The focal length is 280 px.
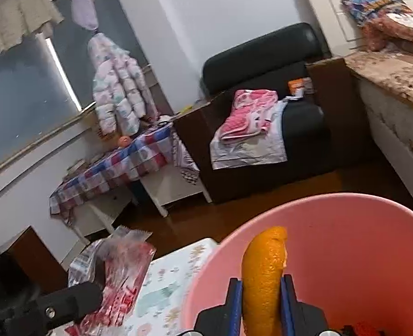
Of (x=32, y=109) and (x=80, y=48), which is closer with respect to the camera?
(x=32, y=109)

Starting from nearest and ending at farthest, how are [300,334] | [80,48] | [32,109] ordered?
1. [300,334]
2. [32,109]
3. [80,48]

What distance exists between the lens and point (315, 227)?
0.286m

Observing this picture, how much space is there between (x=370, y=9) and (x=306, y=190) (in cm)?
117.9

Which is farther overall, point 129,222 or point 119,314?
point 129,222

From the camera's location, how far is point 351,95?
1121mm

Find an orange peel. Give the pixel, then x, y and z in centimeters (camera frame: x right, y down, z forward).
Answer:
[264,287], at (2.3, 4.8, 10.5)

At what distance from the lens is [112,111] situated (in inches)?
69.90

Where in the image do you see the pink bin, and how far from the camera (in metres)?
(353, 231), 0.258 metres

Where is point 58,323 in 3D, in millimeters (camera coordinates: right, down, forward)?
(-86, 78, 121)

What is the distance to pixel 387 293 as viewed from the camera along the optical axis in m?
0.239

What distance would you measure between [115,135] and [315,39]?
1458 millimetres

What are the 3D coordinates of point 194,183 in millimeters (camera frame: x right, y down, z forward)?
(-71, 82, 1567)

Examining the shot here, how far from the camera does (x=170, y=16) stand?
185.0 centimetres

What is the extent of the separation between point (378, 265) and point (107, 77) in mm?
1877

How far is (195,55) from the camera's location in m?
1.988

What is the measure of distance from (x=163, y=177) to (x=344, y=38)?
142.6 cm

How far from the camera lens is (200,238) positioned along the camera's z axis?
1390mm

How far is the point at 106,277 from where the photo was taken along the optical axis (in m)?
0.153
